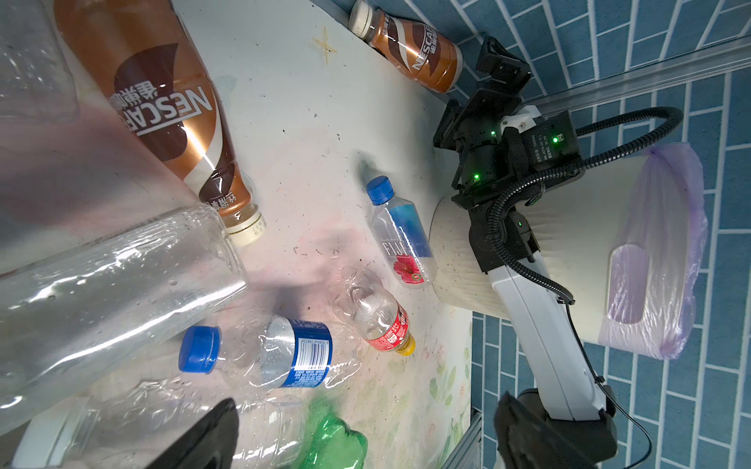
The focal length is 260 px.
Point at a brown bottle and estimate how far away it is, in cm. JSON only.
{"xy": [126, 38], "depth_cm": 13.4}
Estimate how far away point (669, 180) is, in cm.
27.9
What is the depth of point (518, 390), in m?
0.68
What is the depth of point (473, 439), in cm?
70.1
